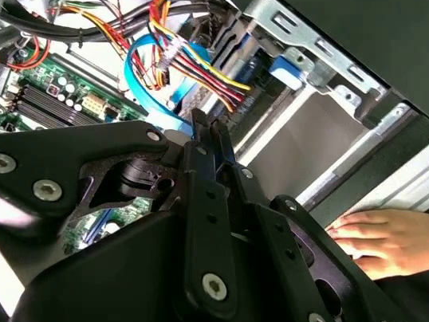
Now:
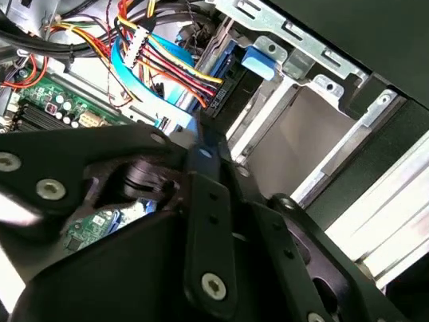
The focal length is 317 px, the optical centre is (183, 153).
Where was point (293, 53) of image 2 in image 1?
[317, 63]
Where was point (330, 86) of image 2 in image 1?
[349, 96]
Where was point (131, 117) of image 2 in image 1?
[134, 100]
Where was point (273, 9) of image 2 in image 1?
[309, 26]
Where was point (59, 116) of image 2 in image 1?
[61, 98]
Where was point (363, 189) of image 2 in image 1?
[369, 189]
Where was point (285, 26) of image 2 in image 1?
[317, 42]
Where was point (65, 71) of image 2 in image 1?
[68, 51]
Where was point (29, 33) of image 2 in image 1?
[33, 13]
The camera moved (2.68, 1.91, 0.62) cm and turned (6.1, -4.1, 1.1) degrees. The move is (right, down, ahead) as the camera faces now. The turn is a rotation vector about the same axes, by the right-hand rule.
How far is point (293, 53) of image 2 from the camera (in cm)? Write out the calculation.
In image 1: (317, 63)
Lens distortion: small
Corrected for the turn = (317, 63) rotated by (-6.1, 4.1, -1.1) degrees = (339, 93)
Disparity in x = 339 - 293 = 46 px
Pixels from centre = 339 - 183 = 156 px
Depth = (focal length × move right - pixels from centre × move ahead) / disparity = (317 × 2.68 - 156 × 0.62) / 46 = (849.56 - 96.72) / 46 = 752.84 / 46 = 16.4 cm
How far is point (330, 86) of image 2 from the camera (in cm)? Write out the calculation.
In image 1: (349, 96)
Lens distortion: small
Corrected for the turn = (349, 96) rotated by (-6.1, 4.1, -1.1) degrees = (376, 125)
Disparity in x = 376 - 330 = 46 px
Pixels from centre = 376 - 183 = 193 px
Depth = (focal length × move right - pixels from centre × move ahead) / disparity = (317 × 2.68 - 193 × 0.62) / 46 = (849.56 - 119.66) / 46 = 729.9 / 46 = 15.9 cm
